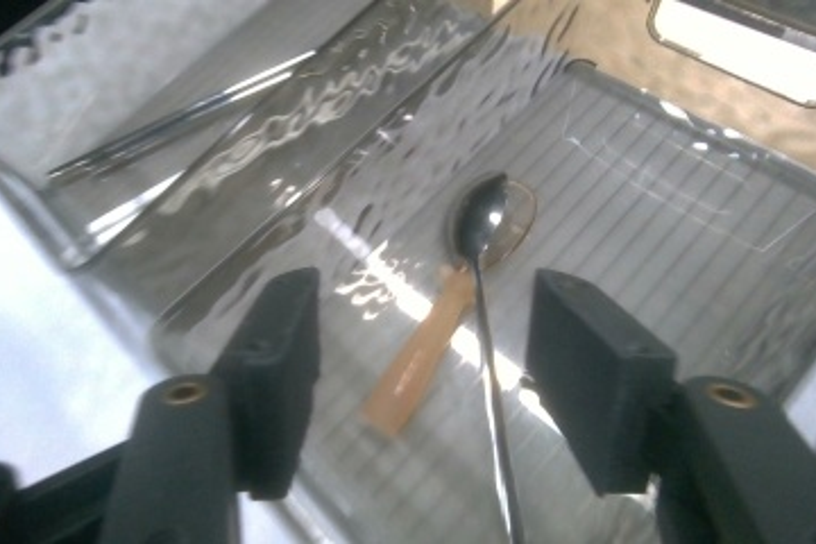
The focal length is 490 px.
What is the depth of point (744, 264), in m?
0.218
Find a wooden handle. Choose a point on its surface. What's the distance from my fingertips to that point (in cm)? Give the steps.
Where the fingertips would meet: at (419, 300), depth ~ 11.2 cm
Wooden handle: at (395, 397), depth ~ 21.3 cm
Ahead = object depth - fingertip depth = 21.3 - 11.2 = 10.1 cm
Right of the fingertips ~ -0.2 cm
Down from the fingertips ~ 4.8 cm
Straight-line distance = sqrt(ahead**2 + right**2 + down**2) = sqrt(10.1**2 + (-0.2)**2 + 4.8**2) = 11.2 cm
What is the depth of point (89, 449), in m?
0.230
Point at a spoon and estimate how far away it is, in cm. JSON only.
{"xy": [493, 216], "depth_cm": 22.9}
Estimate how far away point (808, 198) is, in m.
0.227
